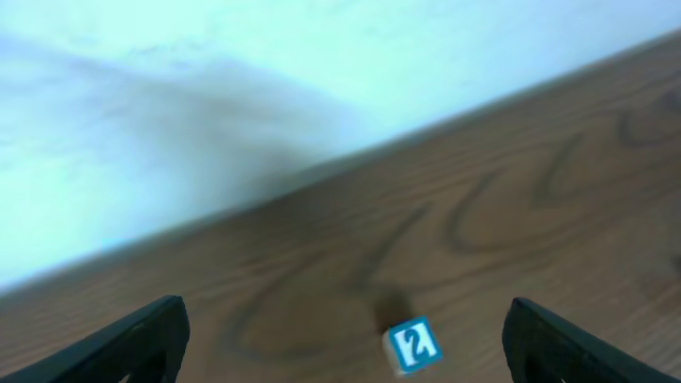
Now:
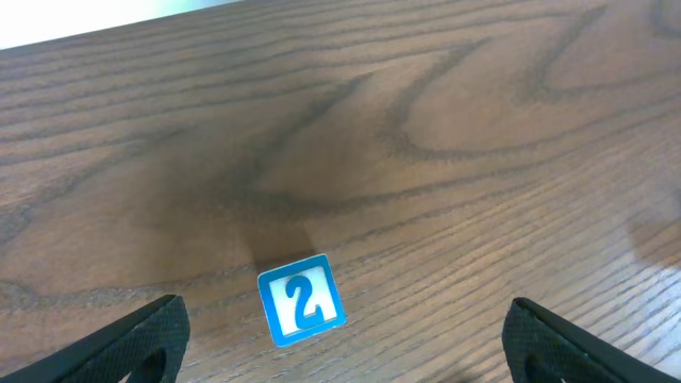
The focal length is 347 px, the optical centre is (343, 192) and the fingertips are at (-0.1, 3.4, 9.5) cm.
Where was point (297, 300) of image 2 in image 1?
[412, 344]
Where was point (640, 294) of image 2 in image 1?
[660, 337]
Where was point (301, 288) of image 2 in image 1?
[413, 336]
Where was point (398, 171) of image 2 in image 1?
[457, 262]
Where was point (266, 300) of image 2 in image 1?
[394, 345]
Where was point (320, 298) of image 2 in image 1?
[425, 342]
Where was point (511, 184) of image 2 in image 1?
[535, 263]
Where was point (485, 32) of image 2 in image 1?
[500, 163]
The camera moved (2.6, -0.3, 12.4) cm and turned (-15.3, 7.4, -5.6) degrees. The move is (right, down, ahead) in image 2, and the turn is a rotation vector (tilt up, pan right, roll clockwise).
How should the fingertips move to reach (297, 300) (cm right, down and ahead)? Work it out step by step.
In image 1: (412, 344)
Lens distortion: small
With the camera's turn undone = (412, 344) rotated by (15.3, -7.4, 5.6) degrees = (353, 245)
Parallax in x = 353 - 297 = 56 px
Pixels from centre = 353 - 343 = 10 px
Depth = (focal length * move right - pixels from centre * move ahead) / parallax = (347 * 2.6 - 10 * 12.4) / 56 = (902.2 - 124) / 56 = 778.2 / 56 = 13.9 cm
Right of the camera = (x - centre x) * depth / focal length = (297 - 343) * 13.9 / 347 = -1.8 cm
Down from the camera = (y - centre y) * depth / focal length = (300 - 192) * 13.9 / 347 = 4.3 cm
From the fingertips = (right, down, depth) - fingertips = (-1.8, 4.3, 13.9) - (-0.1, 3.4, 9.5) = (-1.7, 0.9, 4.4) cm
If I closed now, would that point be between the fingertips? no
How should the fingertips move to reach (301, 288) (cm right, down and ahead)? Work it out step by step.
In image 1: (413, 336)
Lens distortion: small
With the camera's turn undone = (413, 336) rotated by (15.3, -7.4, 5.6) degrees = (355, 238)
Parallax in x = 355 - 301 = 54 px
Pixels from centre = 355 - 343 = 12 px
Depth = (focal length * move right - pixels from centre * move ahead) / parallax = (347 * 2.6 - 12 * 12.4) / 54 = (902.2 - 148.8) / 54 = 753.4 / 54 = 14.0 cm
Right of the camera = (x - centre x) * depth / focal length = (301 - 343) * 14.0 / 347 = -1.7 cm
Down from the camera = (y - centre y) * depth / focal length = (288 - 192) * 14.0 / 347 = 3.9 cm
From the fingertips = (right, down, depth) - fingertips = (-1.7, 3.9, 14.0) - (-0.1, 3.4, 9.5) = (-1.6, 0.5, 4.5) cm
If I closed now, would that point be between the fingertips? no
